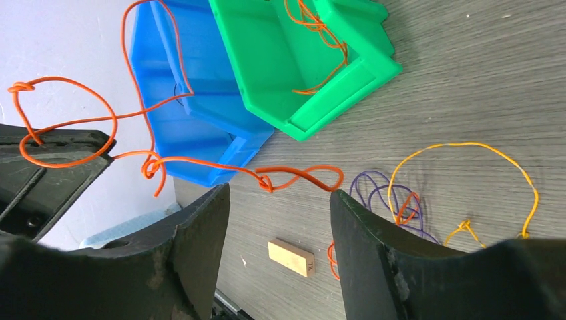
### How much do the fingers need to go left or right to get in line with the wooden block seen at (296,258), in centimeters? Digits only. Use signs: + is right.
1.6

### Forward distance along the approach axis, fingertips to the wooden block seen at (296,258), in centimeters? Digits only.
4.8

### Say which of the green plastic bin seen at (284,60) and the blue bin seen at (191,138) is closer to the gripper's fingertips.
green plastic bin

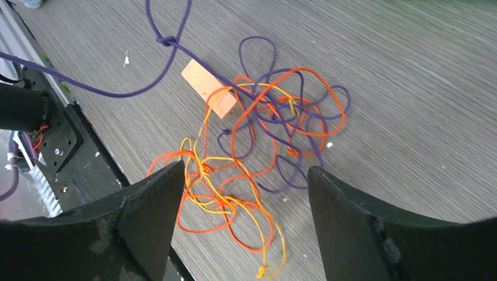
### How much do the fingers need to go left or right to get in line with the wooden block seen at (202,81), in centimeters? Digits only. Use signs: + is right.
-4.6

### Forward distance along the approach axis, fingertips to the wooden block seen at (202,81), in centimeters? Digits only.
13.0

